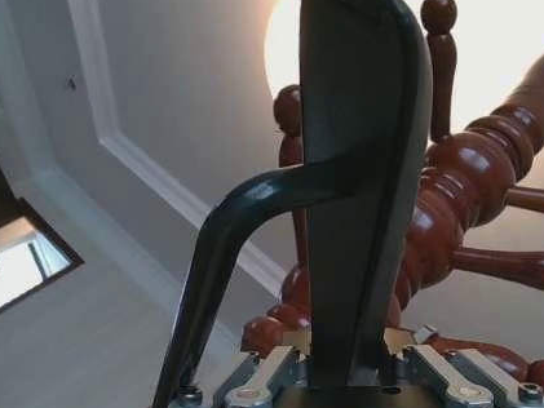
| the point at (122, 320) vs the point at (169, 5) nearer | the point at (169, 5) |
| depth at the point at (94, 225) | 14.4 ft |
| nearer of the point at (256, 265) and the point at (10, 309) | the point at (256, 265) |
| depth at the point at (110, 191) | 13.2 ft |
